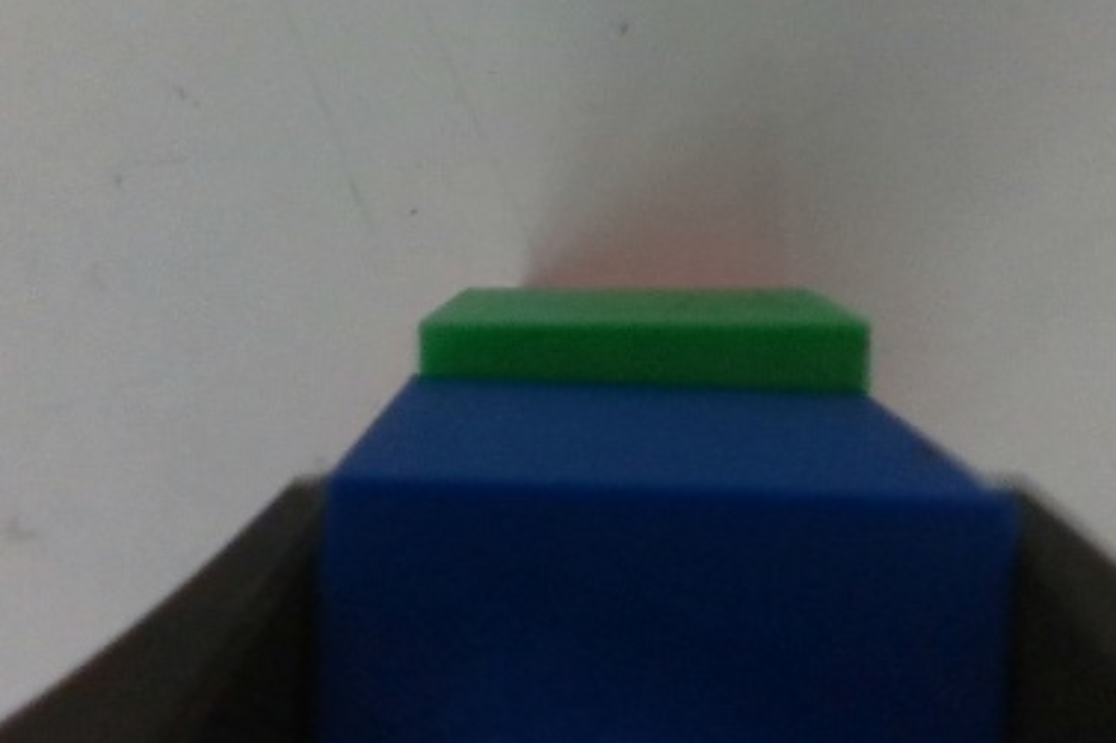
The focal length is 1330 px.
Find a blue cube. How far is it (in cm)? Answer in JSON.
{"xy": [667, 578], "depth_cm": 9.4}
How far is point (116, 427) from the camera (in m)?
0.24
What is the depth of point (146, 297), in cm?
23.6
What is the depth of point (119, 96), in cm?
23.7
